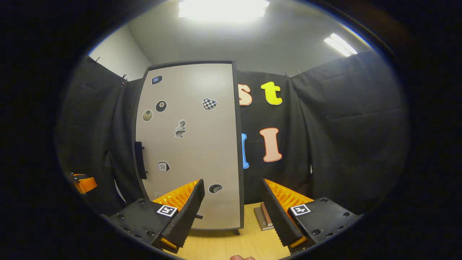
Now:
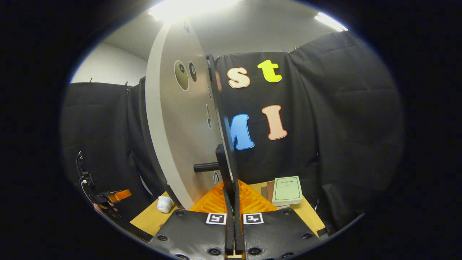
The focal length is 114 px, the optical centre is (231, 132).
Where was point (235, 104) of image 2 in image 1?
hidden
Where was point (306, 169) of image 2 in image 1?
hidden
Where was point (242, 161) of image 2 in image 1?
hidden
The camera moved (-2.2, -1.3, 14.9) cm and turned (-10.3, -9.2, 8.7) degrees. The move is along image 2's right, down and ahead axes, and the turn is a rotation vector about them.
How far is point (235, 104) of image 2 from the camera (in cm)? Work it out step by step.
Match in image 1: hidden, so can't triangulate
Depth by eye ≈ 90.6 cm
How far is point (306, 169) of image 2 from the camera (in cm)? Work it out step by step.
Match in image 1: hidden, so can't triangulate
Depth by eye ≈ 85.3 cm
